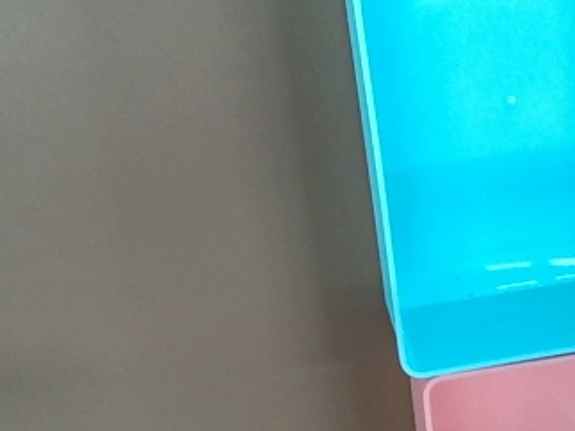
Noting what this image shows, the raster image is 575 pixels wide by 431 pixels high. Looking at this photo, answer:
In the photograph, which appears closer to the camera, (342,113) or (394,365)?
(342,113)

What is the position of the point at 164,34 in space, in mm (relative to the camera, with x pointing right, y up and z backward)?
(-91, 133, -509)

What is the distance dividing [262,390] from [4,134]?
0.959 ft

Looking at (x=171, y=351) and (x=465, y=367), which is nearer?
(x=465, y=367)

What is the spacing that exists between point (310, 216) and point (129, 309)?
0.17 meters

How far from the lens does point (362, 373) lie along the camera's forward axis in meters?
0.58

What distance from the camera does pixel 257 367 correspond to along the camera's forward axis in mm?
570

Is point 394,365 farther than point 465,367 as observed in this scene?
Yes

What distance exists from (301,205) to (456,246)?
12.9cm

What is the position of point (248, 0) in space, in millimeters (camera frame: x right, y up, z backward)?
(-29, 157, -507)

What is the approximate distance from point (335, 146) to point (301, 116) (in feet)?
0.11

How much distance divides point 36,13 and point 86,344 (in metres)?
0.26

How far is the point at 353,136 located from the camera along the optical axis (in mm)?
533

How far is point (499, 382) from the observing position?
581 mm

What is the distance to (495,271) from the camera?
563 mm

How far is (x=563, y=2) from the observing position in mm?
520

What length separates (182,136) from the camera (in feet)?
1.73

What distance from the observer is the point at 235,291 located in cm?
55.5

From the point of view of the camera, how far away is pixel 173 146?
527 mm

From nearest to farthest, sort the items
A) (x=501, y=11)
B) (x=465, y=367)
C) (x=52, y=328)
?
(x=465, y=367), (x=501, y=11), (x=52, y=328)

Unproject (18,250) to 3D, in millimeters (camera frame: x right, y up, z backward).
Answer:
(-215, -28, -538)

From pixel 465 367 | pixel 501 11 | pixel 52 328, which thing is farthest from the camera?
pixel 52 328

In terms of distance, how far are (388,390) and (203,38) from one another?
323 mm
